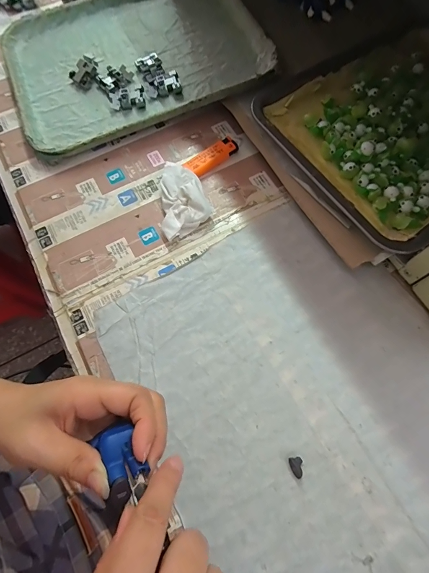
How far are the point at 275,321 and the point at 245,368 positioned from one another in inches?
2.31

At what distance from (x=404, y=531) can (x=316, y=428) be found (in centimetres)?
10.1

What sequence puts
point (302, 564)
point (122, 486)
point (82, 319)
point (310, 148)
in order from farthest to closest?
point (310, 148) > point (82, 319) > point (302, 564) > point (122, 486)

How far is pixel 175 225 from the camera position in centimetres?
34.5

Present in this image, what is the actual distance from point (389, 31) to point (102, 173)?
0.45 meters

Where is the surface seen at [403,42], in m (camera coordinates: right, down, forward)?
(0.258, -0.332, 0.423)

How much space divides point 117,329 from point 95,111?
0.29 meters

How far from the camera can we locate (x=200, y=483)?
0.907 feet

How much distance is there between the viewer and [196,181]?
0.37m

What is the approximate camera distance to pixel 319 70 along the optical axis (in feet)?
1.33

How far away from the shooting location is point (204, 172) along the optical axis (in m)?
0.39

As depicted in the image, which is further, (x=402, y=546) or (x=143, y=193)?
(x=143, y=193)

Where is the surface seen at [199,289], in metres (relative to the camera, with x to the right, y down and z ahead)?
(-0.016, 0.003, 0.336)

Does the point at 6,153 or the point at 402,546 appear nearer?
the point at 402,546

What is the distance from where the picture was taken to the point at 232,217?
0.37 m

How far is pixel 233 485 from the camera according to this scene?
27.4 cm

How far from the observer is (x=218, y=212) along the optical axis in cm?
37.1

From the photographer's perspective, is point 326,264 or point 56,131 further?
point 56,131

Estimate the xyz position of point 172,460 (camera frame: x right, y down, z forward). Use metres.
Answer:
(-0.026, 0.107, 0.190)

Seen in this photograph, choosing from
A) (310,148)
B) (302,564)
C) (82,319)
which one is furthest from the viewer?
(310,148)

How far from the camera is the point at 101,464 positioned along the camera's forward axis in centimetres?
17.8

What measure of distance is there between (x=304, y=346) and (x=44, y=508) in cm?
29.3

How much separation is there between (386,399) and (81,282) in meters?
0.33
